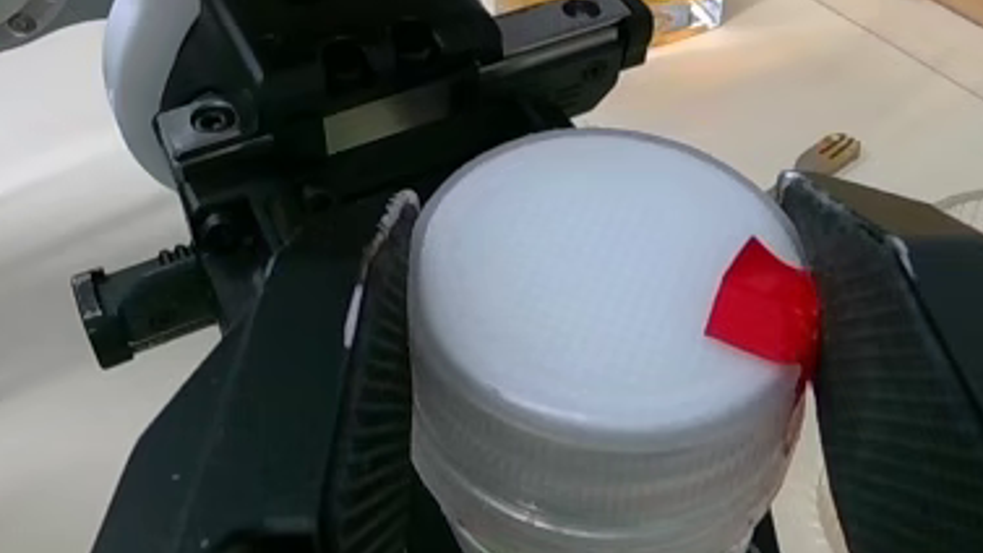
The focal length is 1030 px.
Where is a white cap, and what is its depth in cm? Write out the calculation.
Location: (603, 444)
Edge pixels: (413, 349), (775, 364)
Size in the image = √((775 − 413)² + (364 − 349)²) = 362 px
Actual size ≈ 3.0 cm
Depth = focal length × actual size ÷ size in the image = 1030 × 3.0 ÷ 362 = 8.5 cm
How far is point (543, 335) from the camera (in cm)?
8.4
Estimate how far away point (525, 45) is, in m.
0.152
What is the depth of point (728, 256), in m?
0.090
